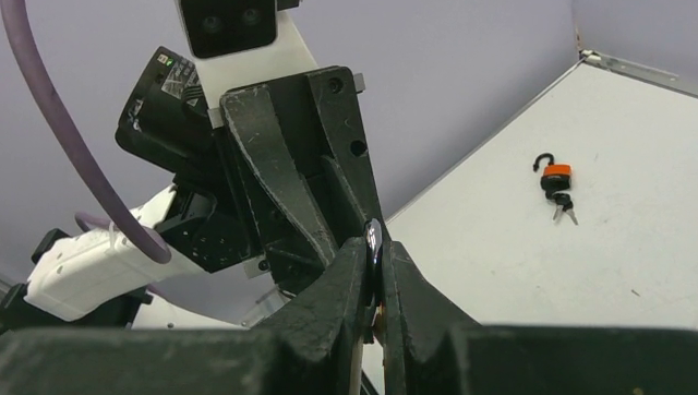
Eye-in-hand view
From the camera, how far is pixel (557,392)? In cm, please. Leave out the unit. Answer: 3.0
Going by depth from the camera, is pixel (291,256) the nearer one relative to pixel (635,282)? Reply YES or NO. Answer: YES.
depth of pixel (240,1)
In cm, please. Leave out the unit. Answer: 20.6
